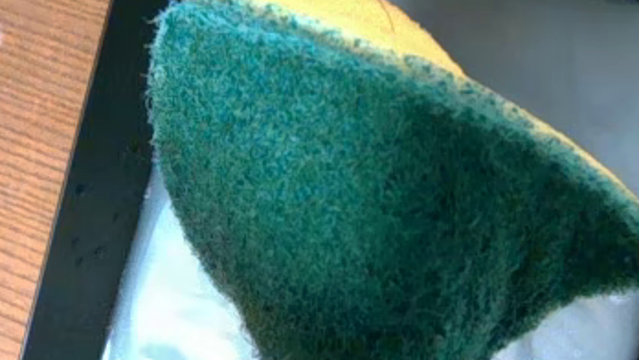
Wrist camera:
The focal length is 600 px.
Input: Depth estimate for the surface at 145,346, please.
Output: 21.4 centimeters.
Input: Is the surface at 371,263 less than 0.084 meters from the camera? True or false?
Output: True.
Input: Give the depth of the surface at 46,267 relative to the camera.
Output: 17.7 centimeters.
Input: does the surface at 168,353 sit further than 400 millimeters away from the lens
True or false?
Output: False.
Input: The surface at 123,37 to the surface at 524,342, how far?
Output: 15.6 centimeters.
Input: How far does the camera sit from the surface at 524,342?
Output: 18.9 centimeters.
